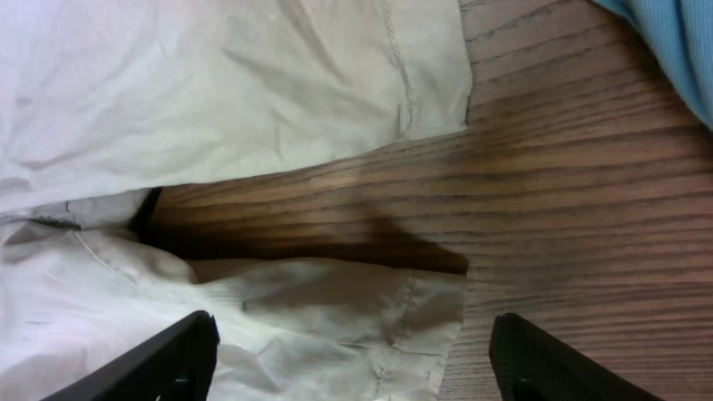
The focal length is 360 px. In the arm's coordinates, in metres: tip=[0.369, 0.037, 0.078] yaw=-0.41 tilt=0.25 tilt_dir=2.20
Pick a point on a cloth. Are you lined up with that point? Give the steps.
Cloth: at (672, 21)
Spot straight below the gripper: (393, 219)
Offset right in the image: about 0.087 m
Offset up in the image: about 0.081 m
Image right, in the arm's axes = (cos(yaw), sin(yaw)) = (cos(-0.41), sin(-0.41)) = (0.917, -0.399)
Image up, in the arm's axes = (-sin(yaw), cos(yaw)) = (0.399, 0.917)
Move = offset right * image right + offset up * image up = 0.087 * (0.917, -0.399) + 0.081 * (0.399, 0.917) = (0.112, 0.040) m
Goal = tip + move = (0.369, 0.037) + (0.112, 0.040) = (0.481, 0.077) m
Distance to move = sqrt(0.112^2 + 0.040^2) = 0.119 m
Lined up (within 0.02 m)? 0.119 >= 0.02, so no
